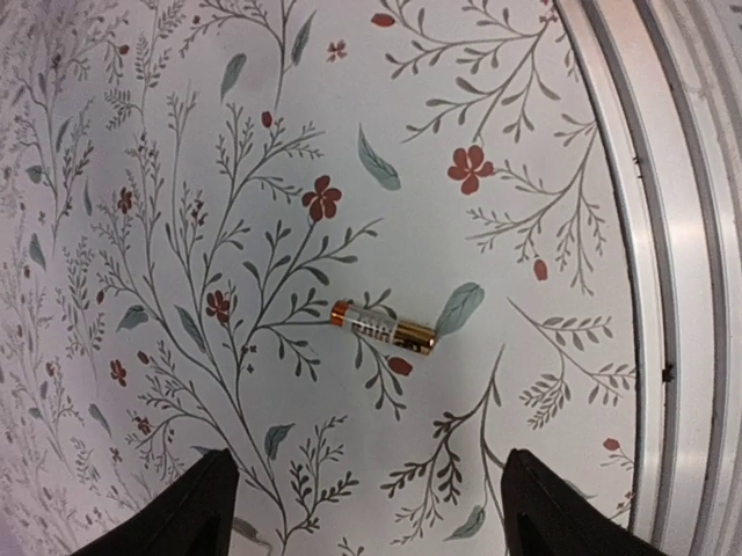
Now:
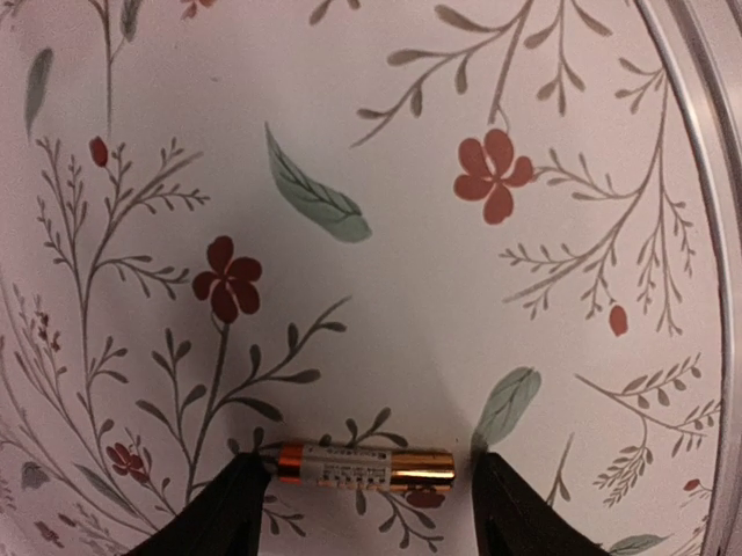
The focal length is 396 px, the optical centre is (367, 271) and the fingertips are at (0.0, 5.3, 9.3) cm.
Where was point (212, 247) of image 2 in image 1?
[318, 180]
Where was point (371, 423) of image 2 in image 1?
[378, 297]
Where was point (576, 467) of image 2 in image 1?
[506, 375]
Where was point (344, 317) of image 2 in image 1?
[378, 229]
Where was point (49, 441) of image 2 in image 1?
[162, 288]
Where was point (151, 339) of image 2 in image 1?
[267, 224]
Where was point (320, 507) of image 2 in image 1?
[332, 356]
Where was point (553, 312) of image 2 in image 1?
[495, 252]
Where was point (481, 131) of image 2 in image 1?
[467, 145]
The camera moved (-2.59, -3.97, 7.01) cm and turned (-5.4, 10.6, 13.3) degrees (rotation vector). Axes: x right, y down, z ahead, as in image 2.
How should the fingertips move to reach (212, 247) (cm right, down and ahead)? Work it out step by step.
Same point in image 1: (318, 180)
Lens distortion: small
Without the rotation = (318, 180) rotated by (5.4, -10.6, -13.3) degrees = (213, 158)
Disparity in y = 158 - 247 = -89 px
Pixels from centre = 158 - 271 = -113 px
Depth = (focal length * move down - pixels from centre * move ahead) / disparity = (396 * (-3.97) - (-113) * 7.01) / (-89) = (-1572.12 - (-792.13)) / (-89) = -779.99 / (-89) = 8.8 cm
Right of the camera: about -3.6 cm
Down from the camera: about -0.6 cm
Offset = (right, down, depth) - fingertips = (-3.6, -0.6, 8.8) - (0.0, 5.3, 9.3) = (-3.6, -5.9, -0.5) cm
Between the fingers? no
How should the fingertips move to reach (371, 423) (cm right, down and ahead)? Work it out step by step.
Same point in image 1: (378, 297)
Lens distortion: small
Without the rotation = (378, 297) rotated by (5.4, -10.6, -13.3) degrees = (306, 265)
Disparity in y = 265 - 423 = -158 px
Pixels from centre = 265 - 271 = -6 px
Depth = (focal length * move down - pixels from centre * move ahead) / disparity = (396 * (-3.97) - (-6) * 7.01) / (-158) = (-1572.12 - (-42.06)) / (-158) = -1530.06 / (-158) = 9.7 cm
Right of the camera: about 0.1 cm
Down from the camera: about 3.9 cm
Offset = (right, down, depth) - fingertips = (0.1, 3.9, 9.7) - (0.0, 5.3, 9.3) = (0.1, -1.4, 0.4) cm
Between the fingers? maybe
